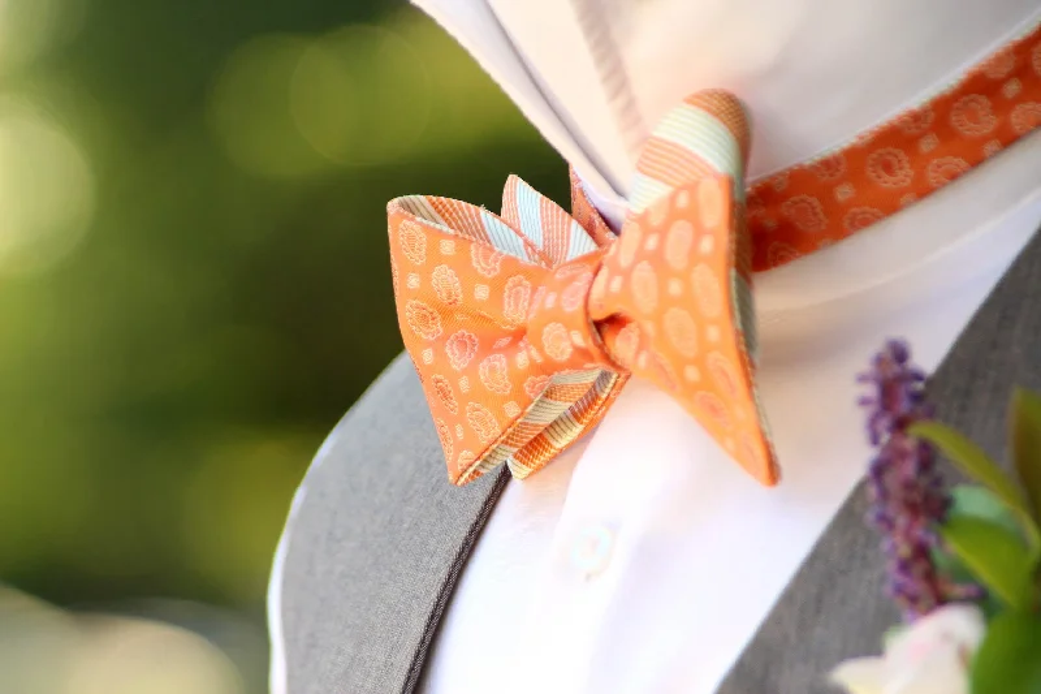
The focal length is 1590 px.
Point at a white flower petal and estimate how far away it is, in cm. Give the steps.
Pixel: (937, 636)
Endpoints: (886, 658), (983, 617)
Apparent size = sqrt((983 - 886)^2 + (658 - 617)^2) = 105 px
True size: about 2.7 cm
Depth = focal length * true size / apparent size = 1590 * 2.7 / 105 = 40.9 cm
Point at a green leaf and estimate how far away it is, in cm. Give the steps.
Pixel: (992, 557)
Endpoints: (949, 516), (1031, 596)
Apparent size = sqrt((1031 - 949)^2 + (596 - 516)^2) = 115 px
True size: about 2.9 cm
Depth = focal length * true size / apparent size = 1590 * 2.9 / 115 = 40.1 cm
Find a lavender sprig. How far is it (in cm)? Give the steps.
Pixel: (907, 486)
Endpoints: (886, 345), (925, 613)
Apparent size = sqrt((925 - 886)^2 + (613 - 345)^2) = 271 px
True size: about 7.1 cm
Depth = focal length * true size / apparent size = 1590 * 7.1 / 271 = 41.7 cm
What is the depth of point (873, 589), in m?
0.564
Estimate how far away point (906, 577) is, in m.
0.423
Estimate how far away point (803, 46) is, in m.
0.575
